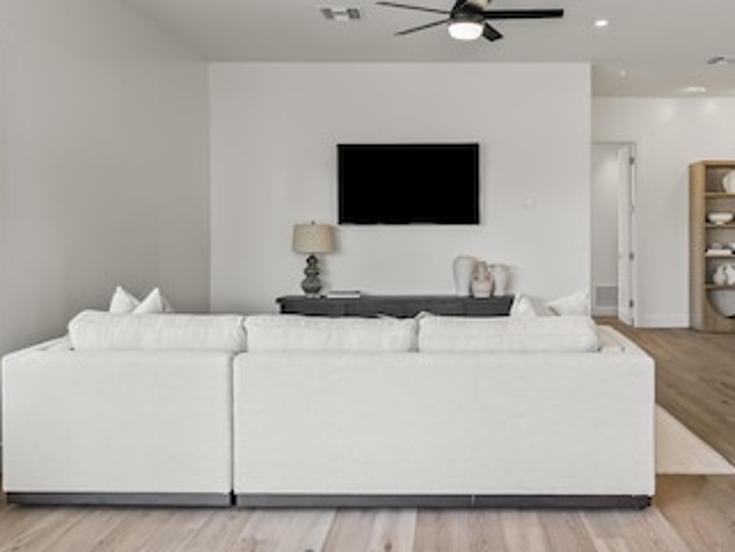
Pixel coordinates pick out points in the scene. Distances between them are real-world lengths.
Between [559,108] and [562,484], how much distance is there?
4.21 m

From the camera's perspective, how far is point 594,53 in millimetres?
5821

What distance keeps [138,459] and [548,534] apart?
5.59 ft

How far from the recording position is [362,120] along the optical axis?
21.0 ft

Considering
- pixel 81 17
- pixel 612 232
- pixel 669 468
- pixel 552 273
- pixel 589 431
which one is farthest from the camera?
pixel 612 232

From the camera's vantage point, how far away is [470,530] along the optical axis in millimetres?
2779

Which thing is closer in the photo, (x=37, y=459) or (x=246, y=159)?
(x=37, y=459)

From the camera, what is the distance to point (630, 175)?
799cm

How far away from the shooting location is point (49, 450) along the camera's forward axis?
10.1ft

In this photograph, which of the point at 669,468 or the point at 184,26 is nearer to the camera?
the point at 669,468

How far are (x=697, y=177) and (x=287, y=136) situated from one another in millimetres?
4565

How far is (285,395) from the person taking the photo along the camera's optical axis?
2.95 metres

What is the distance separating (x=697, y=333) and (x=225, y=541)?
6371 mm

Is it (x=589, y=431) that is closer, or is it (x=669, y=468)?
(x=589, y=431)

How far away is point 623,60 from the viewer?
19.9 ft

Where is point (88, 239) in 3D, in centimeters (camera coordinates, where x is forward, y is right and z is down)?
(432, -166, -23)

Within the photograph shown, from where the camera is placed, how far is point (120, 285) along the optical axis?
4.76 meters

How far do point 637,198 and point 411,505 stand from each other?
5994 millimetres

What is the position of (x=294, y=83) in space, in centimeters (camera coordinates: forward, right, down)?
(644, -66, -177)

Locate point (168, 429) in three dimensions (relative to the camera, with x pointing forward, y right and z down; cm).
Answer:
(303, -82, 64)

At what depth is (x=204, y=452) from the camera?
9.92 feet

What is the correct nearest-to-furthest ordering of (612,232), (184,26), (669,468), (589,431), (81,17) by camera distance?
(589,431)
(669,468)
(81,17)
(184,26)
(612,232)

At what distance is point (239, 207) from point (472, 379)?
4163 mm
